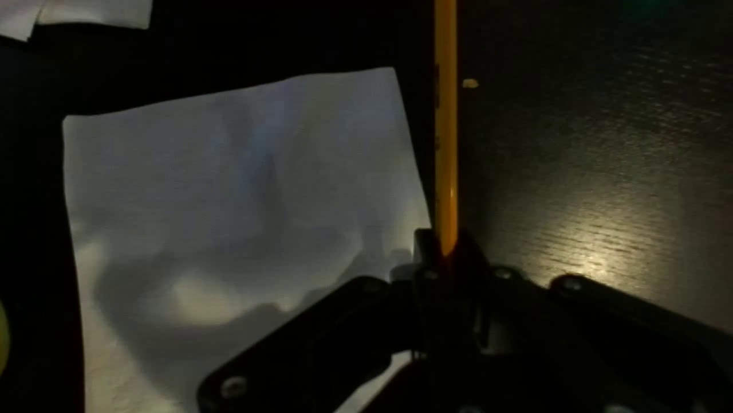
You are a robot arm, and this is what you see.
At what distance from the camera does the desk @ [602, 149] appear in cm?
=> Approx. 20.6 centimetres.
How far apart, point to point, are the yellow pencil @ [445, 143] and the napkin @ [246, 177] in cm?
=> Approx. 10.2 centimetres.
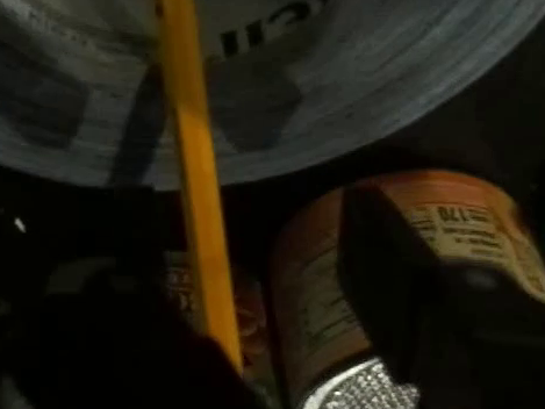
At what distance from the camera does the spot at [399, 347] appear in cm?
=> Approx. 14.9 centimetres.
How far apart, point to point, are the pencil @ [180, 42] and the spot at [529, 306] in cm?
=> Approx. 7.5 centimetres.
